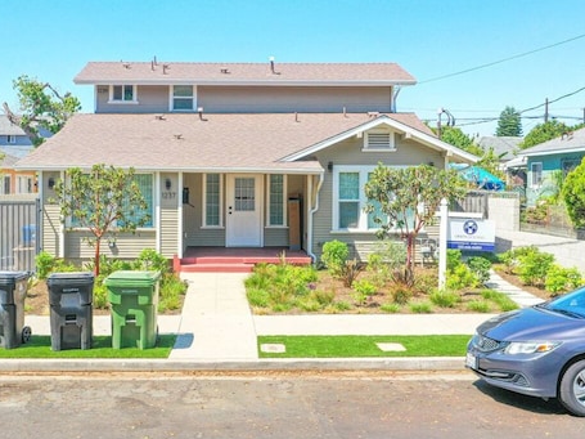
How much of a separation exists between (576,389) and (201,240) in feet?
41.3

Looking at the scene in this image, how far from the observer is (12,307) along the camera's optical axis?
29.1 feet

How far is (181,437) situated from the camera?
6105 mm

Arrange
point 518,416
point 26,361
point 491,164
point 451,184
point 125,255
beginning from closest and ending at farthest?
point 518,416 < point 26,361 < point 451,184 < point 125,255 < point 491,164

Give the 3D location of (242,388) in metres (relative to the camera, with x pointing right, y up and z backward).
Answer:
(-0.61, -2.06, -7.83)

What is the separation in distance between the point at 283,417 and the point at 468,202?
1333cm

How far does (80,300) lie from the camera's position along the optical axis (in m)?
8.92

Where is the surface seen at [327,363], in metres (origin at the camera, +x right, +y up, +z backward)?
(0.46, -1.95, -8.75)

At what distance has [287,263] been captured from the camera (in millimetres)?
16124

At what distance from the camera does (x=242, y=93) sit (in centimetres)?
2165

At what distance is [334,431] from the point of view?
637 cm

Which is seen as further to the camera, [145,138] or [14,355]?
[145,138]

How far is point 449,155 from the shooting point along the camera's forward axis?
56.4 ft

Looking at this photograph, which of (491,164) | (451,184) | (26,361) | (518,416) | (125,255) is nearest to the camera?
(518,416)

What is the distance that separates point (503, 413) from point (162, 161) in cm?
1136

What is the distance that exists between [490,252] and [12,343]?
12.4 meters

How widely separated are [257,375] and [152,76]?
15.2m

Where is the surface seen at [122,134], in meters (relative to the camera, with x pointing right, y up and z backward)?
(-4.96, 2.48, -18.52)

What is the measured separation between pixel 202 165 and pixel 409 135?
537 cm

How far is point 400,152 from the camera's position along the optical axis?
17.1 meters

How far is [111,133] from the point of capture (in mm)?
18605

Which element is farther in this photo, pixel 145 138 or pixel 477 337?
pixel 145 138

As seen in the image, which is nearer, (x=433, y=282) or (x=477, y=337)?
(x=477, y=337)
